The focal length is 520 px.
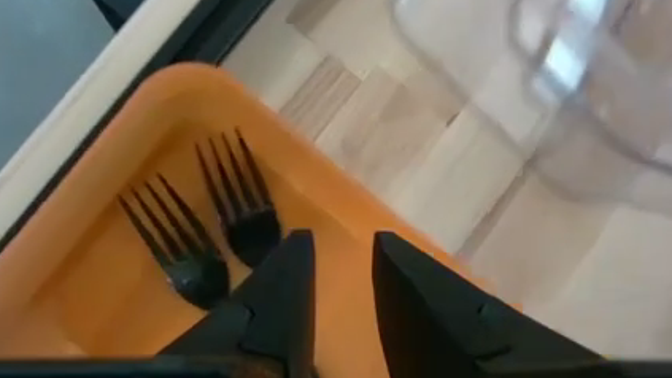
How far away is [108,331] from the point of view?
0.679ft

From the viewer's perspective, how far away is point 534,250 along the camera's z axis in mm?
241

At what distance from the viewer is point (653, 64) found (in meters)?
0.252

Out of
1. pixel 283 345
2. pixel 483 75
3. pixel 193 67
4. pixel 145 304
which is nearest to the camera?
pixel 283 345

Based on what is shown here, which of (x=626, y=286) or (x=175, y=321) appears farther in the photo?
(x=626, y=286)

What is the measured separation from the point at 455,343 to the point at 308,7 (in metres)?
0.188

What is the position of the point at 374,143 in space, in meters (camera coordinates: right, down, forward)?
(0.016, -0.020, 0.228)

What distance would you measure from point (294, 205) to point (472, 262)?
3.30 inches

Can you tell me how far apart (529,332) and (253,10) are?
184mm

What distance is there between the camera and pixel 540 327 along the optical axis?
69 millimetres

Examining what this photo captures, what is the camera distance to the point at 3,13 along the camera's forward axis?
37.74 inches

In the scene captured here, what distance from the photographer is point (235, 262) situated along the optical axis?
0.217m

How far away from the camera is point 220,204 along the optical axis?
21.4 centimetres

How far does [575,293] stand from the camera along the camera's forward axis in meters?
0.245

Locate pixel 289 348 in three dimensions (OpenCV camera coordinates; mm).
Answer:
(-6, 19, 62)

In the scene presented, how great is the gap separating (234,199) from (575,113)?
0.162 meters
